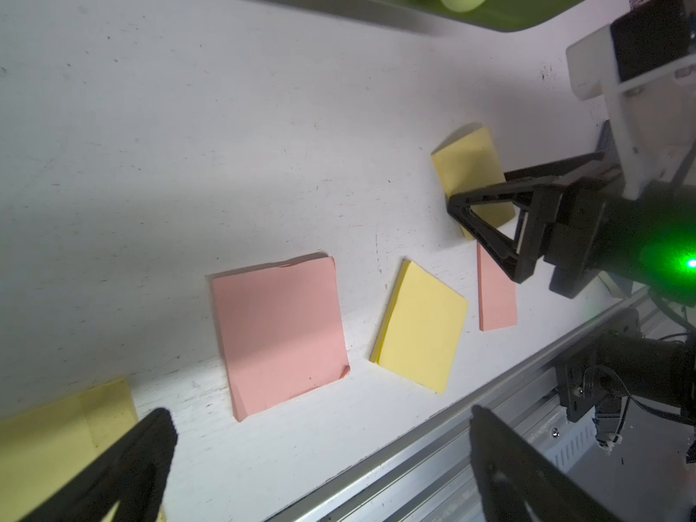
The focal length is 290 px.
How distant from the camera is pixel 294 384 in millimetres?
180

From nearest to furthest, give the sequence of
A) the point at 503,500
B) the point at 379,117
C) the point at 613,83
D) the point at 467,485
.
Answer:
the point at 503,500, the point at 613,83, the point at 379,117, the point at 467,485

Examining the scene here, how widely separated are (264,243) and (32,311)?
11.0 centimetres

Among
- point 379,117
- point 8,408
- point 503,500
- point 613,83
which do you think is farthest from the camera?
point 379,117

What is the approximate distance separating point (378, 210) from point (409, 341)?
0.315 ft

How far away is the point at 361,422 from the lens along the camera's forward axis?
0.692 feet

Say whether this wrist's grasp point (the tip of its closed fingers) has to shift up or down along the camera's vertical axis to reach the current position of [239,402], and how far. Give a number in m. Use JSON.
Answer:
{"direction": "down", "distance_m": 0.026}

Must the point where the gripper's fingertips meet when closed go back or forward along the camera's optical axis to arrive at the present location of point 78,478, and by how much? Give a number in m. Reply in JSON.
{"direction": "back", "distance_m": 0.034}

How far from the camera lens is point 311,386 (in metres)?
0.186

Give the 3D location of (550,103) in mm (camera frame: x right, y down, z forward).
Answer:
(231, -169, 351)

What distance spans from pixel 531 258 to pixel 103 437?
258mm

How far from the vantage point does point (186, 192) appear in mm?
155

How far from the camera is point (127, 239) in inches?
5.54

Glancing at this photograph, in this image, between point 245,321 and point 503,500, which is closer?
point 503,500

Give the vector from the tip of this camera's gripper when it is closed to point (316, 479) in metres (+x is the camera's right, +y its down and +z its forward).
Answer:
(-0.014, 0.084, 0.096)

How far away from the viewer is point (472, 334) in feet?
0.897

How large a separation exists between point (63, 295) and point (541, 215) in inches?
10.46

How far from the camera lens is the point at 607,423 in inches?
14.49

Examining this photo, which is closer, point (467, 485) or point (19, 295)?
point (19, 295)

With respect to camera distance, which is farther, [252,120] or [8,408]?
[252,120]

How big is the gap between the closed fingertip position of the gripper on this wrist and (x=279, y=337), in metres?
0.087

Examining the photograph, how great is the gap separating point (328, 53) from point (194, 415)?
0.754 ft

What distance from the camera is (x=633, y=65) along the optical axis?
0.511 ft

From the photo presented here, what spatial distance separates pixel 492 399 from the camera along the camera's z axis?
285 millimetres

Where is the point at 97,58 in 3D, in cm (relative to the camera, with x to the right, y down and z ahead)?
(-12.4, -9.4, 13.5)

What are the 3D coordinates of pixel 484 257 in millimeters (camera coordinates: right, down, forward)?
(126, -3, 282)

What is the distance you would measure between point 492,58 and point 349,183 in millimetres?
214
